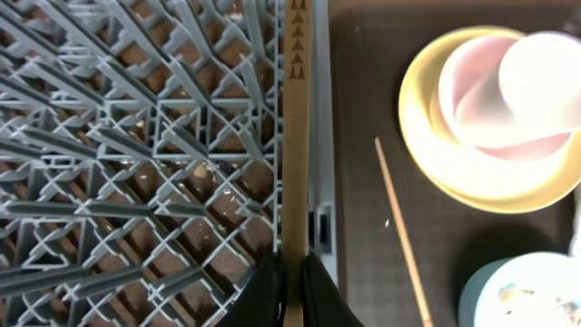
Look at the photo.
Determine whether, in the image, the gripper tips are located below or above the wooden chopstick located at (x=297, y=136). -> below
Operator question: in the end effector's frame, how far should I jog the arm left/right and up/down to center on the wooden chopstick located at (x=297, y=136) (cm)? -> right by 0.2 cm, then up by 4.1 cm
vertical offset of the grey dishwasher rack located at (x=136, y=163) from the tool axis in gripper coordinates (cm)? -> down by 5.2 cm
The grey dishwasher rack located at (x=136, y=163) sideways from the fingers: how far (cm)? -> left by 15.0 cm
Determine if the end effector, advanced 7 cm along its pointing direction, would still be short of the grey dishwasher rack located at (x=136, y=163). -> yes
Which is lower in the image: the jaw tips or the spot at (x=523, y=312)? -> the spot at (x=523, y=312)
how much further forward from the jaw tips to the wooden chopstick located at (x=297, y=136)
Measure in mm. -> about 10 mm
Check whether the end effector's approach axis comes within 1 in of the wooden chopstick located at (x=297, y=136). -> no
